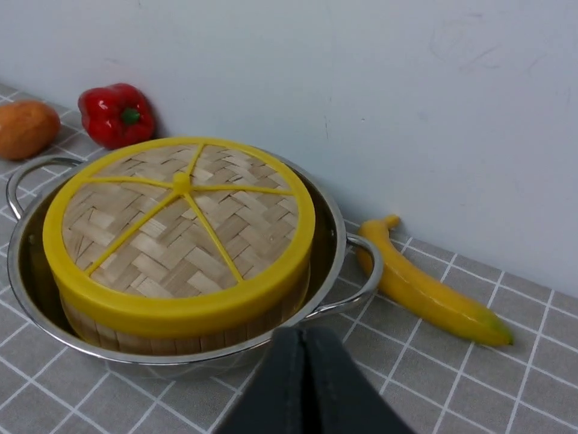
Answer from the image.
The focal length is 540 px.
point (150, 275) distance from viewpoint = 40 centimeters
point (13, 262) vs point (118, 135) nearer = point (13, 262)
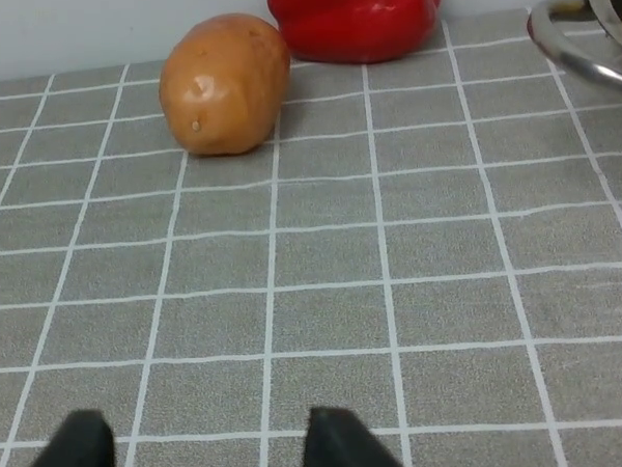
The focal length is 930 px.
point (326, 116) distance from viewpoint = 49 centimeters
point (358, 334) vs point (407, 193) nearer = point (358, 334)
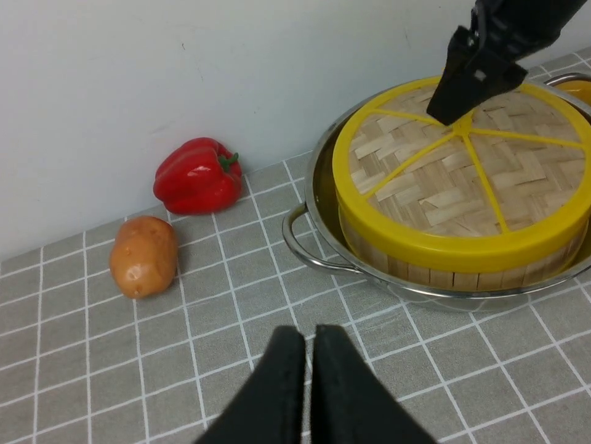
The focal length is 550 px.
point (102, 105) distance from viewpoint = 53 centimeters
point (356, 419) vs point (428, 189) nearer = point (356, 419)
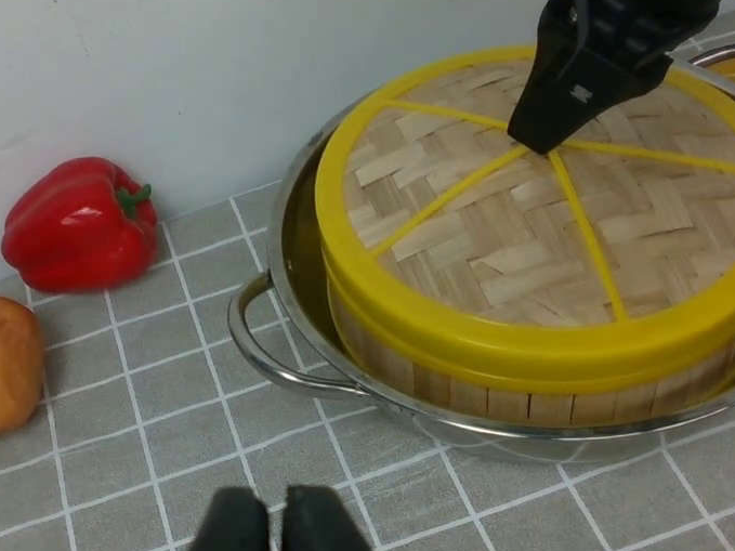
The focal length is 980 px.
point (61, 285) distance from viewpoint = 57 centimeters
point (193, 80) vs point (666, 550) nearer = point (666, 550)
